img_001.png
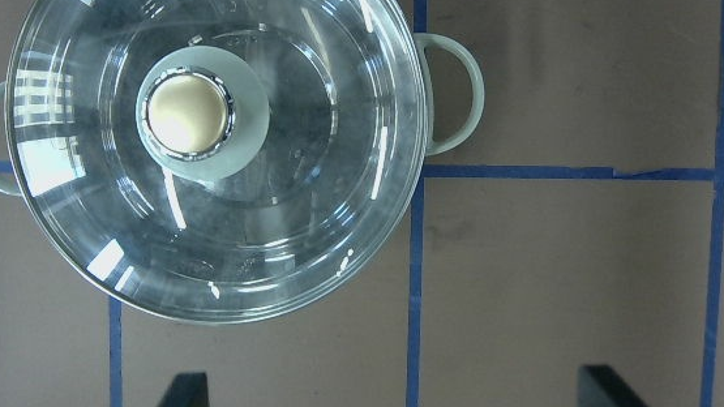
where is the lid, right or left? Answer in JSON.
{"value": "left"}
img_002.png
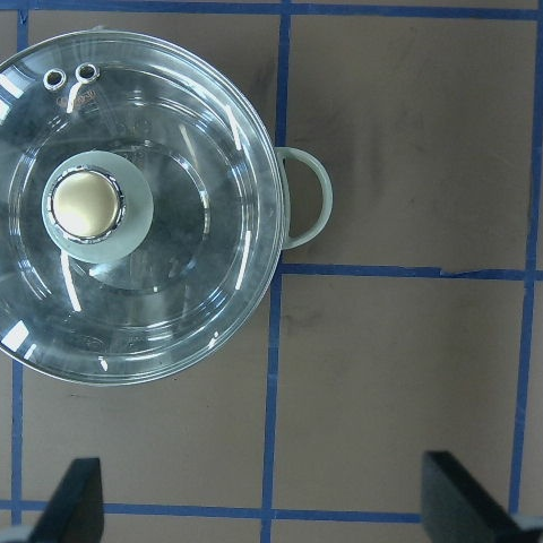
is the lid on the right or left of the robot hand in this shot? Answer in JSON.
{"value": "left"}
